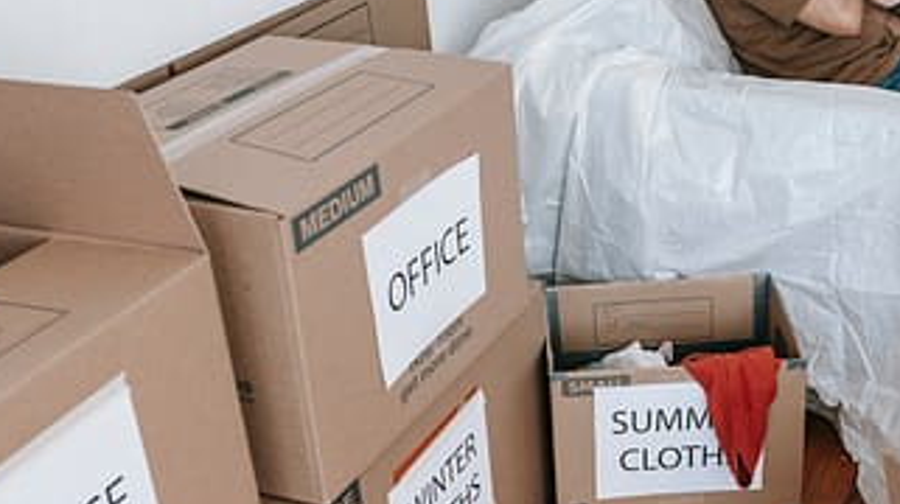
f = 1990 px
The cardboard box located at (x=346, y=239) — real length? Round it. Approx. 2 feet
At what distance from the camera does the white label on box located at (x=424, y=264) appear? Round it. Approx. 9 feet
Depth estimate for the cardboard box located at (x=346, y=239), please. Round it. Approx. 8 feet
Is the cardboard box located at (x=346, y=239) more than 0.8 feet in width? Yes
